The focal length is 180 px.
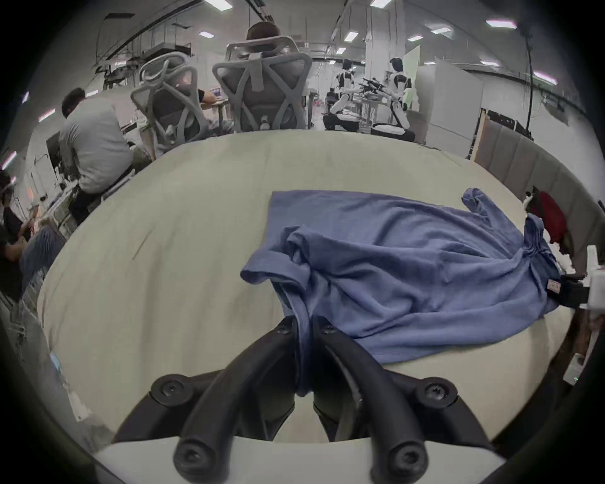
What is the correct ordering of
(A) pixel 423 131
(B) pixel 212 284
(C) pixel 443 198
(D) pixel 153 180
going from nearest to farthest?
1. (B) pixel 212 284
2. (C) pixel 443 198
3. (D) pixel 153 180
4. (A) pixel 423 131

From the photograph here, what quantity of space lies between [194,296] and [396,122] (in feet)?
11.141

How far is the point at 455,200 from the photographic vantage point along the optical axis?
1.133 feet

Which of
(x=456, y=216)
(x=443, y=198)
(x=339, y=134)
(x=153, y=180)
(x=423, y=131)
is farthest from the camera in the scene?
(x=423, y=131)

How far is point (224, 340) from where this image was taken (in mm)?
141

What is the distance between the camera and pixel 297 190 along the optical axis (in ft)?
1.047

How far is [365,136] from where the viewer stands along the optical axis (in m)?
0.773

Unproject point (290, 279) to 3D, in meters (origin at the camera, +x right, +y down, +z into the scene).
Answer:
(-0.010, 0.030, 0.145)

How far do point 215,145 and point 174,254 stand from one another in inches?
26.57

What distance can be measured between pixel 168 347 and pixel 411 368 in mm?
234

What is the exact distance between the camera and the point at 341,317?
14.3cm

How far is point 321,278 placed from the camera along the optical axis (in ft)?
0.548

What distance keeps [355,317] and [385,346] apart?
38mm

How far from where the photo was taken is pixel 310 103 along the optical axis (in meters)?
1.085

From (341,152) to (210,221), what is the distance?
456 millimetres

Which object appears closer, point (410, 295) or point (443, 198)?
point (410, 295)

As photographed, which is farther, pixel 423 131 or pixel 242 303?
pixel 423 131

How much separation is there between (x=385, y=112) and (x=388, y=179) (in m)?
3.519

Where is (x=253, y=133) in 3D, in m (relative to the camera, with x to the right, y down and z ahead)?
(-0.263, -0.579, 0.813)

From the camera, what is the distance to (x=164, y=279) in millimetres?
186

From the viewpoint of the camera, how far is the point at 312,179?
374mm

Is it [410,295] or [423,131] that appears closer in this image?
[410,295]

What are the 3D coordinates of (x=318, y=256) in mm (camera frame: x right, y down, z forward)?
(15, 14, 175)
